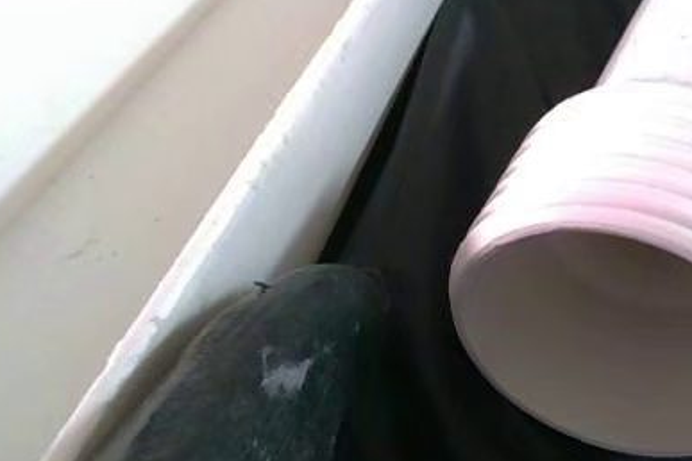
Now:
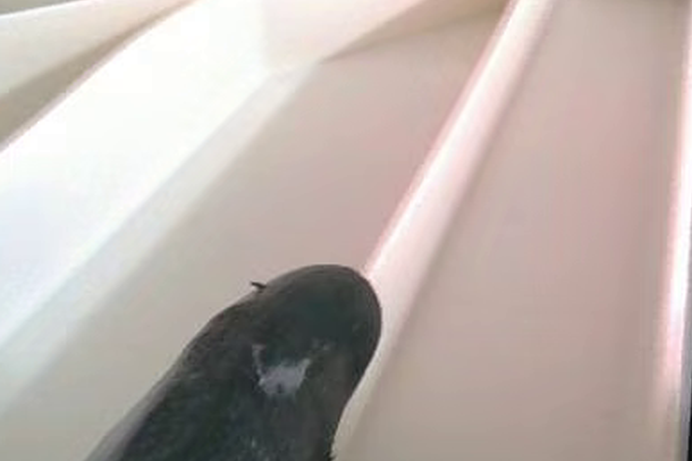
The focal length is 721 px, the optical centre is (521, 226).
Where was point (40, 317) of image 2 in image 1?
out of view
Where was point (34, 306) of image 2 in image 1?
out of view
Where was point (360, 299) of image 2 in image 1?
on the gripper
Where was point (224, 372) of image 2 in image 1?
on the gripper
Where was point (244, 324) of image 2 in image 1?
on the gripper
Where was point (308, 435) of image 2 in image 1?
on the gripper
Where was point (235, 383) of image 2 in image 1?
on the gripper
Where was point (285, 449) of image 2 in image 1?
on the gripper
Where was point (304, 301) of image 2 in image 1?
on the gripper
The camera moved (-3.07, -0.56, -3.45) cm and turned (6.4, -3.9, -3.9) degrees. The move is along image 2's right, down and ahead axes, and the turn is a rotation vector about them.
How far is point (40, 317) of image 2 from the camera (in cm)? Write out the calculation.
In image 1: out of view, so can't triangulate
Depth by eye ≈ 12.6 cm
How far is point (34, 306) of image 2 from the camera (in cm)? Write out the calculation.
In image 1: out of view, so can't triangulate
Depth by eye ≈ 12.6 cm
